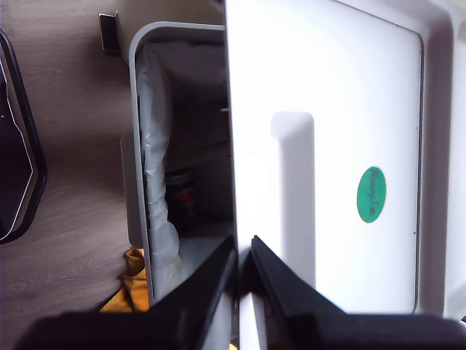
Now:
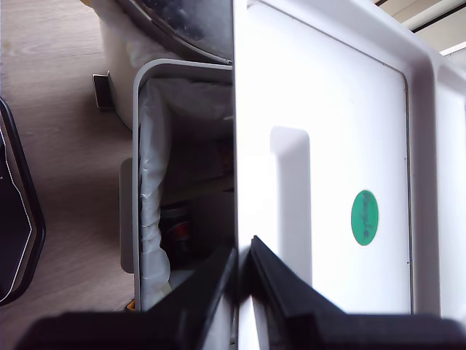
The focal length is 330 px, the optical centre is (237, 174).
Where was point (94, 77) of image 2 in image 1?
[100, 17]
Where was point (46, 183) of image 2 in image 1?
[48, 126]
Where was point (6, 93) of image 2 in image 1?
[6, 27]
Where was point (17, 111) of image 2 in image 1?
[18, 48]
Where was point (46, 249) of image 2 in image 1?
[47, 192]
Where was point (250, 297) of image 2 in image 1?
moved
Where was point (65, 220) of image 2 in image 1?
[66, 165]
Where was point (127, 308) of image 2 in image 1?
[126, 255]
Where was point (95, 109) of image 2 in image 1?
[100, 51]
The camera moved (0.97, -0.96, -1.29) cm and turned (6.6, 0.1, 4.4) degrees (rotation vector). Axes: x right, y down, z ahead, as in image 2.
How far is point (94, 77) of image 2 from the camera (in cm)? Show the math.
Match in image 1: (100, 17)
Lens distortion: small
Without the rotation = (100, 17) rotated by (-6.6, -0.1, -4.4) degrees = (96, 72)
Shift in y = 72 - 77 = -5 px, too small to triangulate
Depth: about 84.1 cm
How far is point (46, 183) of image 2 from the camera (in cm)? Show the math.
Match in image 1: (48, 126)
Lens distortion: small
Without the rotation = (48, 126) rotated by (-6.6, -0.1, -4.4) degrees = (47, 179)
Shift in y = 179 - 183 = -4 px, too small to triangulate
Depth: about 82.4 cm
